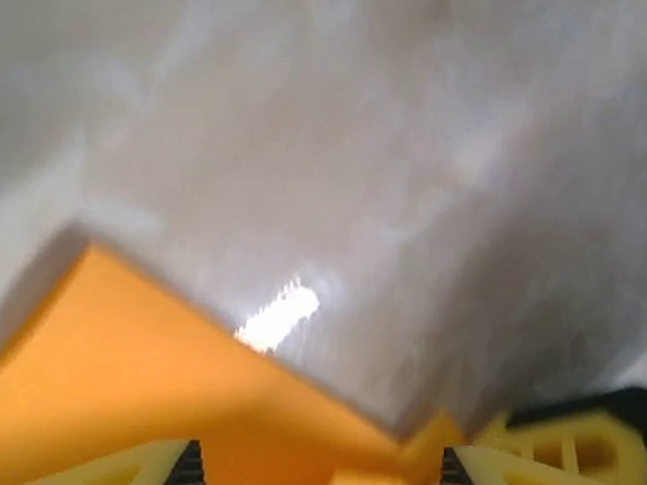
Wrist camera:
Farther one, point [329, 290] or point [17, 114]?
point [329, 290]
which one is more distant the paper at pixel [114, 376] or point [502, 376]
point [502, 376]
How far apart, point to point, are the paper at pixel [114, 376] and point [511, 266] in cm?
around 11.0 cm
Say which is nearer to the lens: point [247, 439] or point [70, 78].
point [70, 78]
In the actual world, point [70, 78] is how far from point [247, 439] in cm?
around 8.6 cm
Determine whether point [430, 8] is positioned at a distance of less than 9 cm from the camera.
no
